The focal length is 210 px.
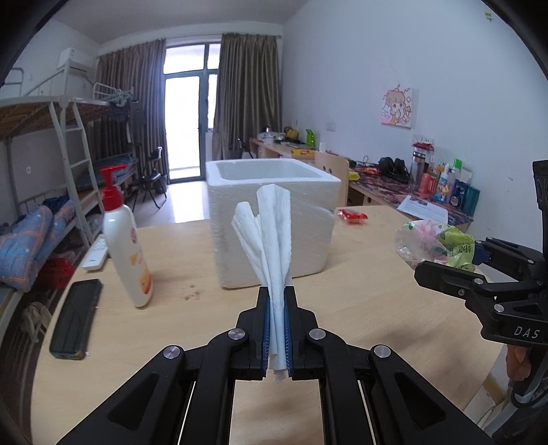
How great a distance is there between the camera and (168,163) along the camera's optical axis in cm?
314.4

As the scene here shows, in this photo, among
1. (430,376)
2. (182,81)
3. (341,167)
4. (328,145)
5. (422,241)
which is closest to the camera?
(422,241)

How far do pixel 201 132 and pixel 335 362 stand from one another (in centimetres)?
380.8

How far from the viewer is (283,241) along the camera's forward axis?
0.422ft

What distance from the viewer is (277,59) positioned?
8.684ft

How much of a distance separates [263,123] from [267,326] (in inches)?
145.73

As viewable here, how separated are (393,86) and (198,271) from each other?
65.18 inches

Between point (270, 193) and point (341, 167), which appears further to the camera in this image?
point (341, 167)

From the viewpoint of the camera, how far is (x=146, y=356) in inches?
7.55

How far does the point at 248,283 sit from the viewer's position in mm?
311

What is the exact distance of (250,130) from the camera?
319.0 centimetres

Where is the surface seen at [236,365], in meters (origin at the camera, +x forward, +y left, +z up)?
(0.067, 0.014, -0.047)

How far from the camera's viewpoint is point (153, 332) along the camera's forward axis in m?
0.225

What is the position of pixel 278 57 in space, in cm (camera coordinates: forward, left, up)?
(265.3, -5.8, 314.0)

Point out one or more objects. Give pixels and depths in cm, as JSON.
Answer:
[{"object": "counter", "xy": [191, 318], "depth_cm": 25.4}, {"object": "folded white tissue", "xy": [270, 236], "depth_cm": 12.3}]

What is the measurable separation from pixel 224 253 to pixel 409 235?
0.707ft

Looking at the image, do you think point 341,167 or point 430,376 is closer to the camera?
point 430,376

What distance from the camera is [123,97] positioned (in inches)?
66.35
